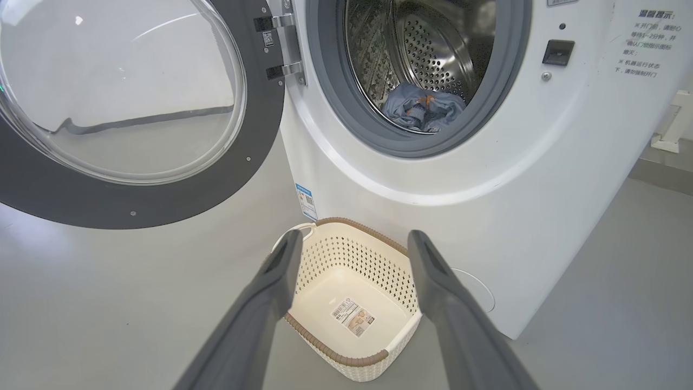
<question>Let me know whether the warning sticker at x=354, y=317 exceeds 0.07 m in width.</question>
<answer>no</answer>
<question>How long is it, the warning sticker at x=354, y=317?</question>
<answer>approx. 0.068 m</answer>
